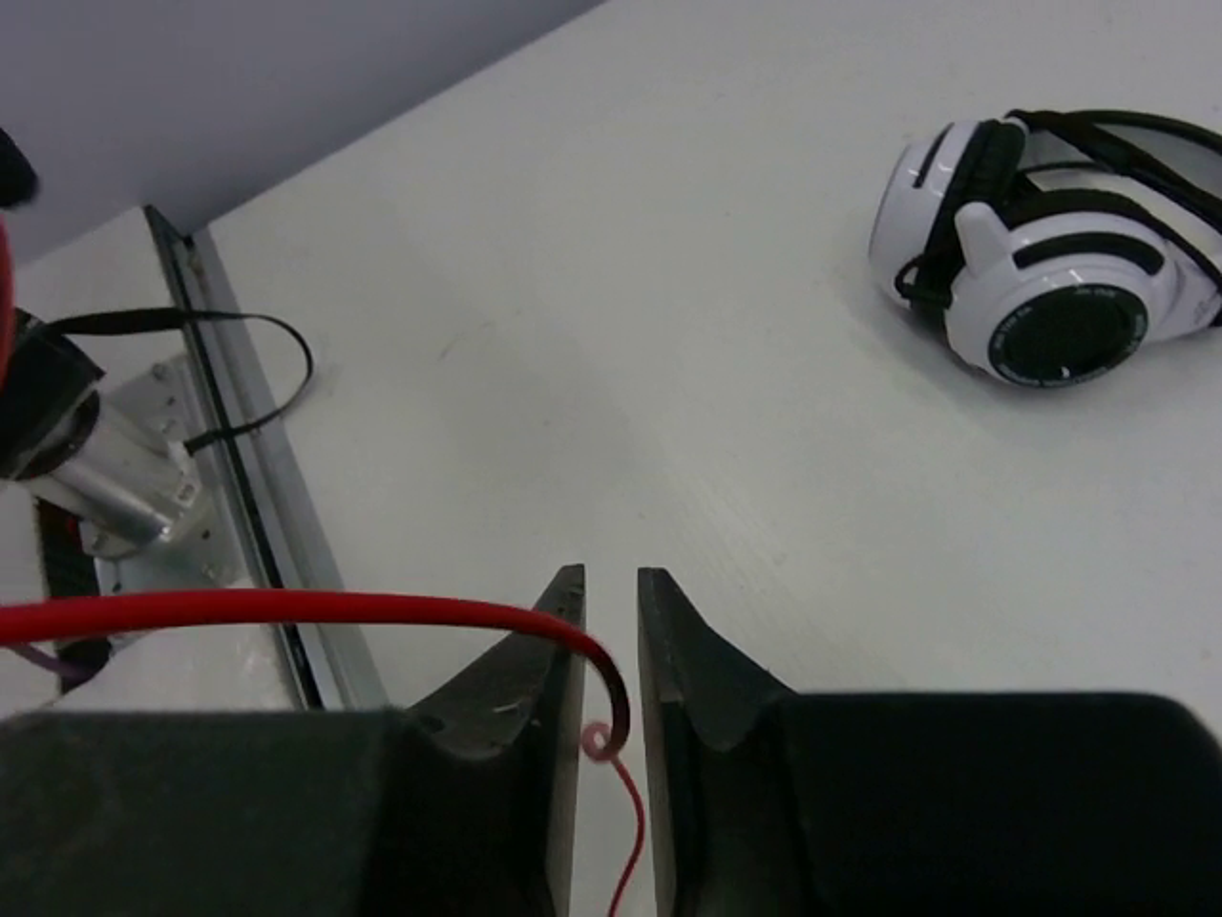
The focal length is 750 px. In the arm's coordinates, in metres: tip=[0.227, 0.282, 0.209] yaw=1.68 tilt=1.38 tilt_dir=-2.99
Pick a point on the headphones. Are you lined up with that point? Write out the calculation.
Headphones: at (1045, 285)
Where the gripper would land if it went straight down: (720, 761)
Offset right in the image: about 0.165 m
Offset up in the image: about 0.175 m
Image right, in the arm's axes = (cos(yaw), sin(yaw)) = (cos(1.68), sin(1.68)) = (-0.109, 0.994)
Image up, in the arm's axes = (-sin(yaw), cos(yaw)) = (-0.994, -0.109)
Move = offset right * image right + offset up * image up = 0.165 * (-0.109, 0.994) + 0.175 * (-0.994, -0.109) = (-0.192, 0.145) m
Goal = tip + move = (0.227, 0.282) + (-0.192, 0.145) = (0.035, 0.427) m
Length of the move = sqrt((-0.192)^2 + 0.145^2) = 0.241 m
Lined up (within 0.02 m)? 0.241 >= 0.02, so no
